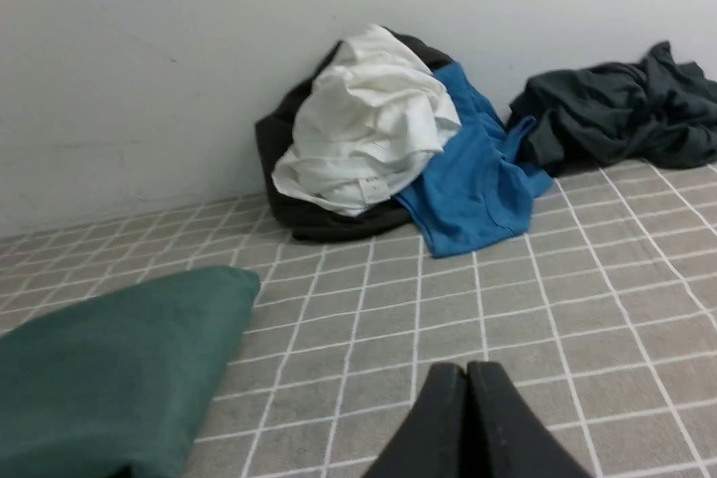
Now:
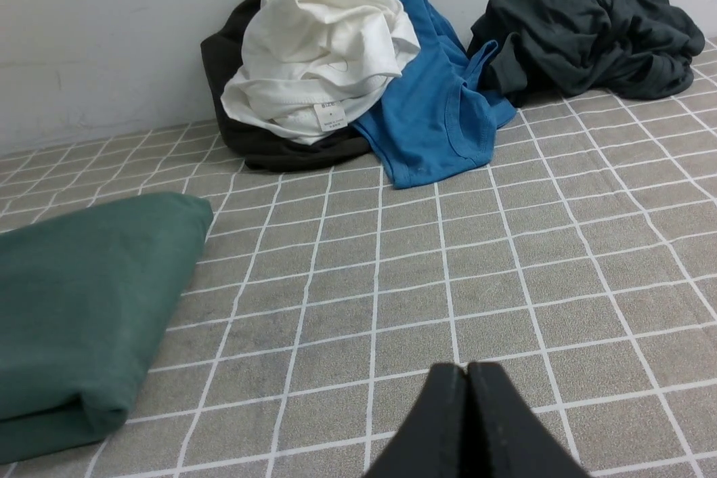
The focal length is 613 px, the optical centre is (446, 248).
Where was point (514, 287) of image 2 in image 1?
[552, 356]
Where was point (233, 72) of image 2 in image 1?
[284, 149]
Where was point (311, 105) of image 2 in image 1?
[356, 180]
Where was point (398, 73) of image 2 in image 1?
[439, 149]
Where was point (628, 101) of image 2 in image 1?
[664, 170]
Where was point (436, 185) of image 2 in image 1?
[474, 254]
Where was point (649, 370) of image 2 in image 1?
[691, 441]
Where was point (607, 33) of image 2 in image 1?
[643, 107]
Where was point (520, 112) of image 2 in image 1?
[556, 182]
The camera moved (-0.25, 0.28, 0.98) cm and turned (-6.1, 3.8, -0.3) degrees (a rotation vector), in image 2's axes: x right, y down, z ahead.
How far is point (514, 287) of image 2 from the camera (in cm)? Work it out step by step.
In image 1: (552, 356)
Lens distortion: small
Without the rotation = (552, 356) rotated by (6.1, -3.8, 0.3) degrees = (509, 289)
Disparity in x = 509 - 514 = -5 px, too small to triangulate
Depth ≈ 39.0 cm
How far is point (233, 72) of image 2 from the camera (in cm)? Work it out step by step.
In image 1: (284, 149)
Lens distortion: small
Without the rotation = (284, 149) rotated by (6.1, -3.8, 0.3) degrees = (236, 77)
Disparity in y = 77 - 72 = 5 px, too small to triangulate
Depth ≈ 64.8 cm
